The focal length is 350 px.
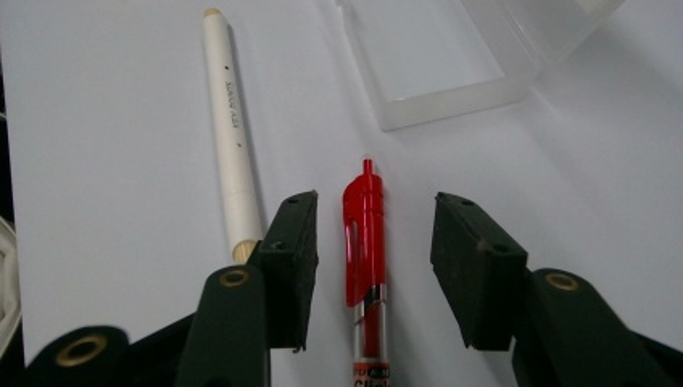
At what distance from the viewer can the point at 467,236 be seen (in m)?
0.078

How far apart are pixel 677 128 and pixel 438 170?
105 mm

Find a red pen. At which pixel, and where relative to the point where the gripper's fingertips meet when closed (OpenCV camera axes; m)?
(366,242), offset (0.000, 0.011, 0.015)

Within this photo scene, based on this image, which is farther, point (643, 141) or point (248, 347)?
point (643, 141)

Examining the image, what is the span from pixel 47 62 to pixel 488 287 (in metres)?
0.251

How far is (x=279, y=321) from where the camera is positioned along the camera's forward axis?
0.074 meters

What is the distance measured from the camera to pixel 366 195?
135 mm

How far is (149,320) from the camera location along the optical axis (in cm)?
12.8

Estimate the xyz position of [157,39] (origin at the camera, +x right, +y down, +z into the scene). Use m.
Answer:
(-0.105, -0.088, 0.199)

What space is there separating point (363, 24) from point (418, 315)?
0.153m

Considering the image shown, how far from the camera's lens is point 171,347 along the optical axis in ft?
0.206

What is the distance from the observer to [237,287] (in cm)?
6.6

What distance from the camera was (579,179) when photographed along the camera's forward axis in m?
0.142

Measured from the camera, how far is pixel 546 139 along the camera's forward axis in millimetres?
152

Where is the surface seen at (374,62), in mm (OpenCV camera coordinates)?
(17, -67, 179)

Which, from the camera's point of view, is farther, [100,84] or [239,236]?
[100,84]

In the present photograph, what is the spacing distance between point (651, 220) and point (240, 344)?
0.512 feet
